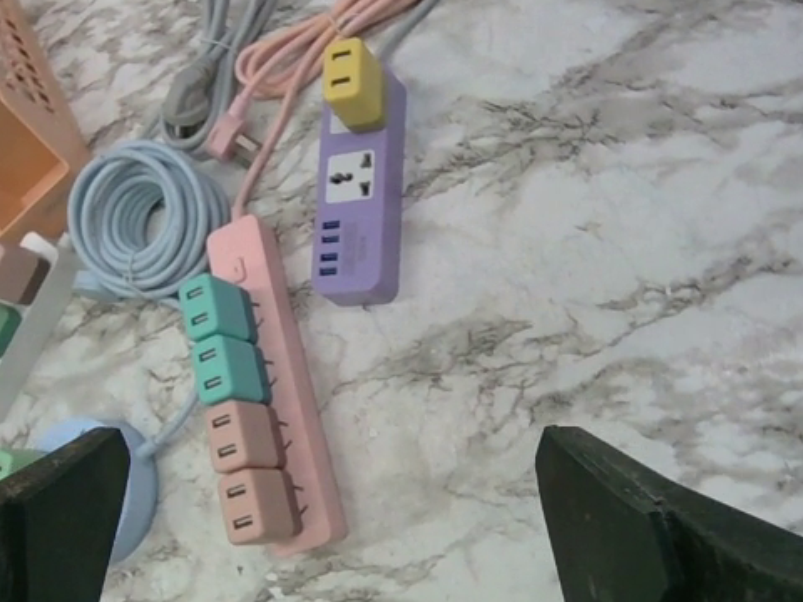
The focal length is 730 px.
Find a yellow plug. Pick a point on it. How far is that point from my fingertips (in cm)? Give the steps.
Where the fingertips would meet: at (333, 442), depth ≈ 14.9 cm
Yellow plug: at (353, 82), depth ≈ 43.0 cm
Ahead = object depth - fingertip depth = 43.0 - 14.9 = 28.1 cm
Right of the fingertips ≈ -0.1 cm
Down from the fingertips ≈ -17.9 cm
Total distance = sqrt(ahead^2 + right^2 + down^2) = sqrt(28.1^2 + (-0.1)^2 + (-17.9)^2) = 33.3 cm
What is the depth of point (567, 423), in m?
0.416
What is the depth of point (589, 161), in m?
0.440
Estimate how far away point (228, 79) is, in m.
0.548
